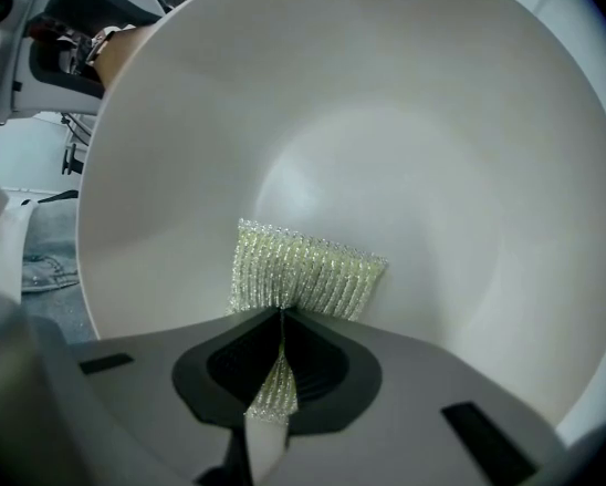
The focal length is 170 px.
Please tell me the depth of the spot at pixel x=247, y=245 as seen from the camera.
about 12.0 centimeters
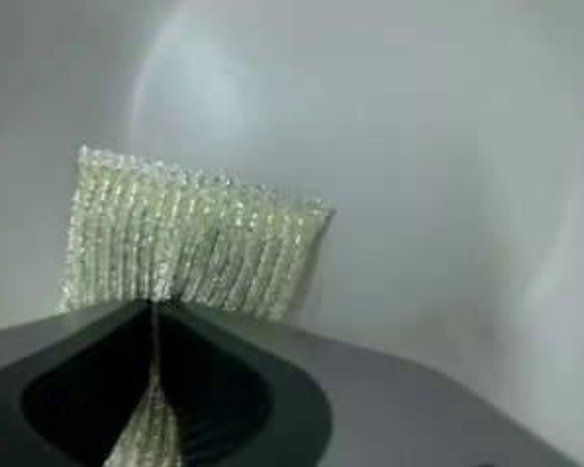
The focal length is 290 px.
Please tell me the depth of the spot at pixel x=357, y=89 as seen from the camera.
about 11.2 centimeters
